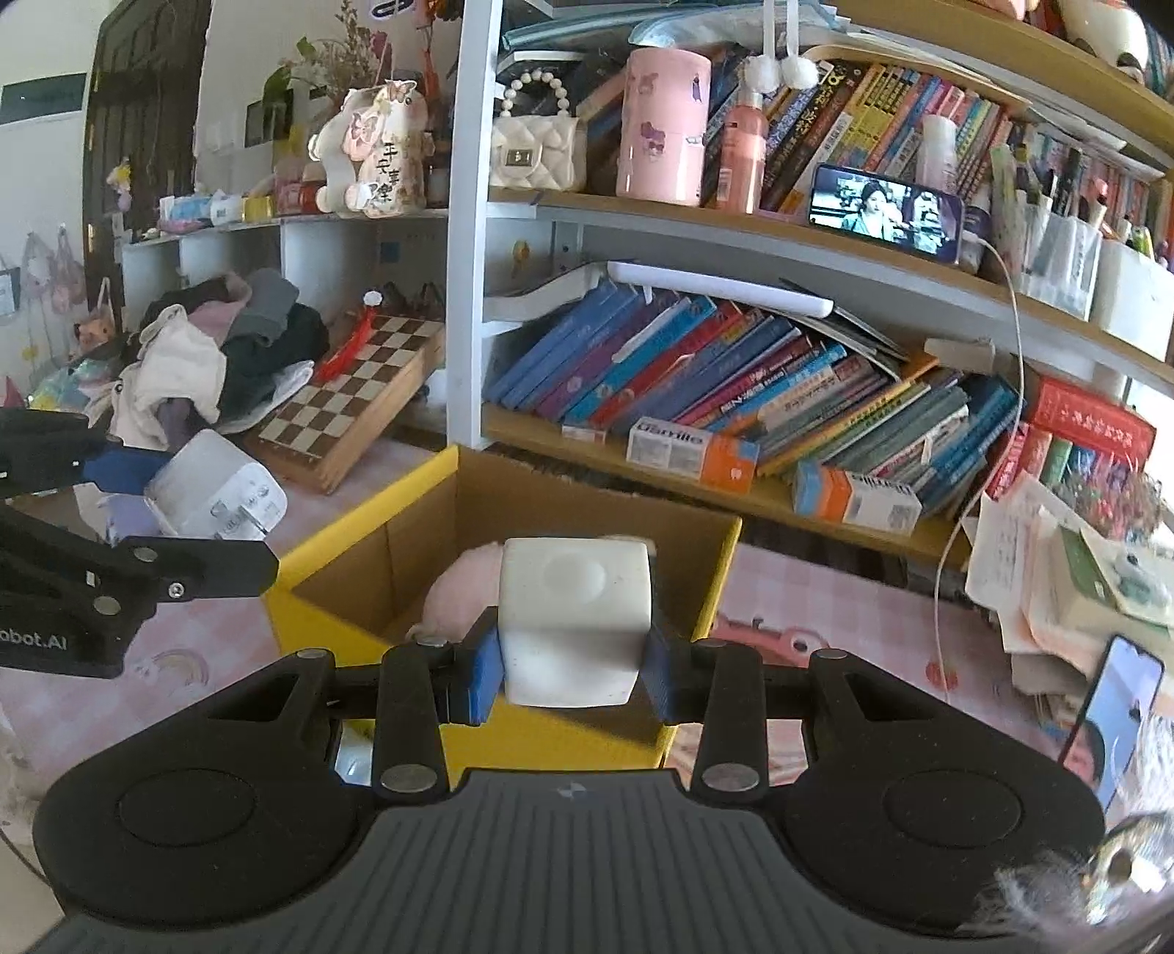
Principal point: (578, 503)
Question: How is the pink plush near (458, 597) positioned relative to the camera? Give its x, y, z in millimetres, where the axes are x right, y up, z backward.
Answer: (-73, -73, -360)

